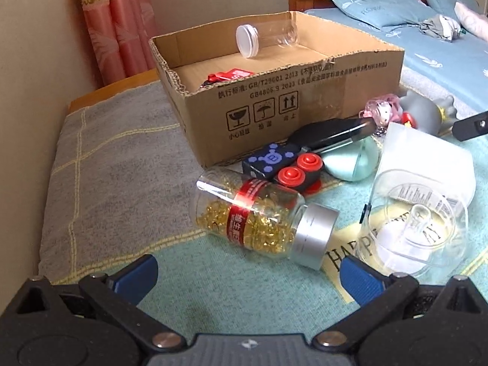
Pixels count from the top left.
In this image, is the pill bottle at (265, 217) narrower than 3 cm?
no
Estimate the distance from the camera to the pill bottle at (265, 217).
16.2 cm, roughly.
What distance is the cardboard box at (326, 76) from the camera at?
Maybe 23.1 cm.
